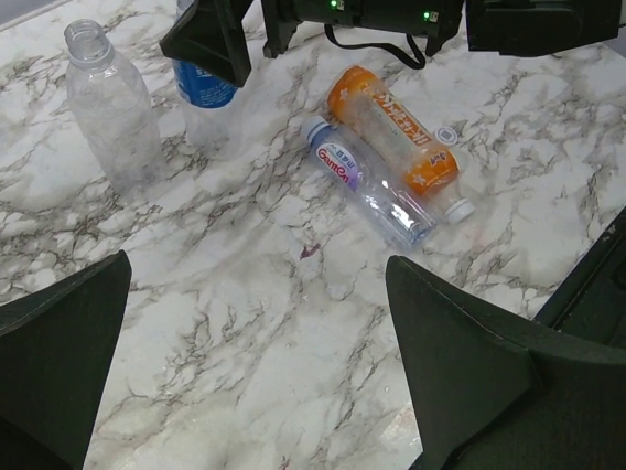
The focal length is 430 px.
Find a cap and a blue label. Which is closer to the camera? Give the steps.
Cap: at (463, 210), depth ≈ 44.7 cm
Blue label: at (203, 89), depth ≈ 40.0 cm
Compare the depths: 40.0 < 44.7
Answer: blue label
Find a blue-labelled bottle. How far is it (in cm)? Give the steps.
Location: (345, 156)
Endpoints: (312, 117), (420, 239)
Size in the image = √((420 - 312)² + (239 - 117)²) = 163 px
Actual size ≈ 18.2 cm
Depth = focal length · actual size / size in the image = 430 · 18.2 / 163 = 48.0 cm
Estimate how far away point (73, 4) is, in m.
0.61
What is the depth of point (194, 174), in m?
0.50
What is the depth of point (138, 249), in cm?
45.3
